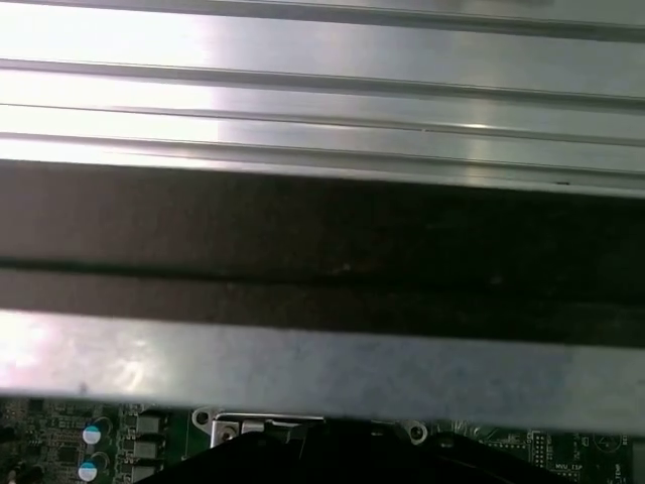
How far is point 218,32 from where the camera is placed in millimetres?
211

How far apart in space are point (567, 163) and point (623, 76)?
55mm

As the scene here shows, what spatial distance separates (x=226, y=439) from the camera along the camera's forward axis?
16.9 cm

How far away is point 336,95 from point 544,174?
0.119 metres

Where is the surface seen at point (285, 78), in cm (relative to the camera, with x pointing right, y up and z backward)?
(-1.8, 8.9, -21.0)

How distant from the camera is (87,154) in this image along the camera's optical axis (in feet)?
0.690

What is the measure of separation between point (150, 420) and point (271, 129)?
0.491ft

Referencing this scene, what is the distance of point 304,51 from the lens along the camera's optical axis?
0.690 feet

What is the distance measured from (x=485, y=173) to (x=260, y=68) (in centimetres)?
13.1

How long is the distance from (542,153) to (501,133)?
0.081 feet

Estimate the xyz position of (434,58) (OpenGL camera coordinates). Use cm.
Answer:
(6.0, 9.9, -21.0)

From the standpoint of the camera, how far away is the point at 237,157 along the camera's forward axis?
0.697ft

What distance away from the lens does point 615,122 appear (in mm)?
210

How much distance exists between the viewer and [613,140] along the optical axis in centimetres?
21.0

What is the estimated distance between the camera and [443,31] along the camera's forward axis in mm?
211

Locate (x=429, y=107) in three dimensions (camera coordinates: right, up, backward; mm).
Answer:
(58, 73, -210)

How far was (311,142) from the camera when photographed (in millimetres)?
211

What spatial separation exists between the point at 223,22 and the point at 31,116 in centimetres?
11.3
